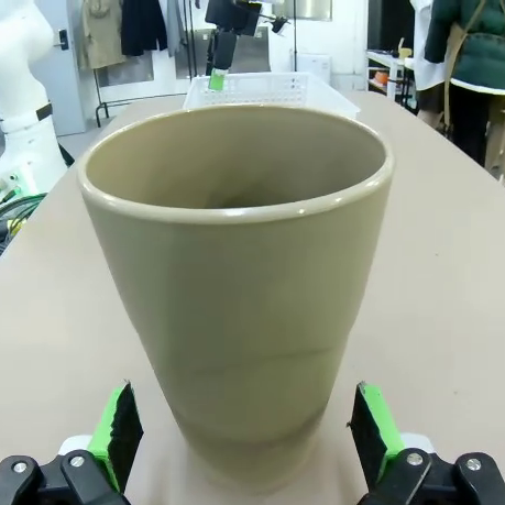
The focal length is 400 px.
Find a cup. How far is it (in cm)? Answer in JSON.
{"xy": [237, 276], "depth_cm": 7.7}
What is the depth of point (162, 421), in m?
0.212
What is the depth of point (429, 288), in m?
0.290
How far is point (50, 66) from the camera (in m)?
3.009
